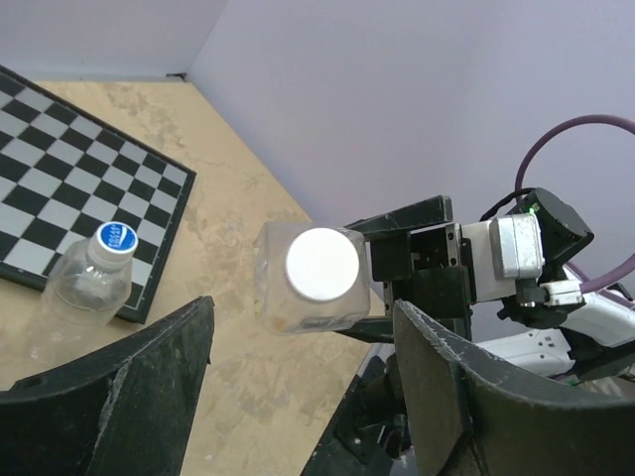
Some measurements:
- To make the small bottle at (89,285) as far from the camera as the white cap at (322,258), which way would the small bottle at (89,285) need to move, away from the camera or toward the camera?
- toward the camera
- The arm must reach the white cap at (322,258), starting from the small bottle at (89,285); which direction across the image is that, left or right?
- right
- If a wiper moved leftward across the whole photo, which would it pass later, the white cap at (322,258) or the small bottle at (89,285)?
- the small bottle
